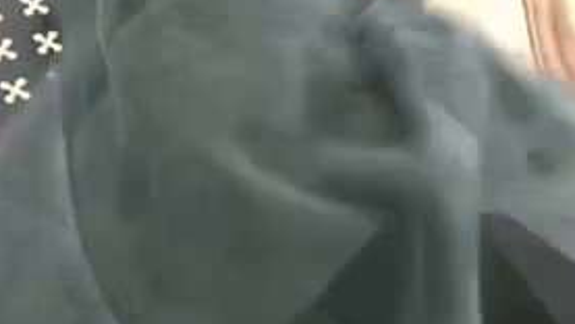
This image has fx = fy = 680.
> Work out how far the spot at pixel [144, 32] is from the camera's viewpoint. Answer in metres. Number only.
0.149
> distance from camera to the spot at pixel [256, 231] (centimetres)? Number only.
12.4
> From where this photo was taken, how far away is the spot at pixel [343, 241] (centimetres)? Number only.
11.6
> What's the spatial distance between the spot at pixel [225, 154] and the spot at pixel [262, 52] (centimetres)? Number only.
2.4
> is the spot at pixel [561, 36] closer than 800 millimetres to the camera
Yes
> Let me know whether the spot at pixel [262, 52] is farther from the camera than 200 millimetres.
No
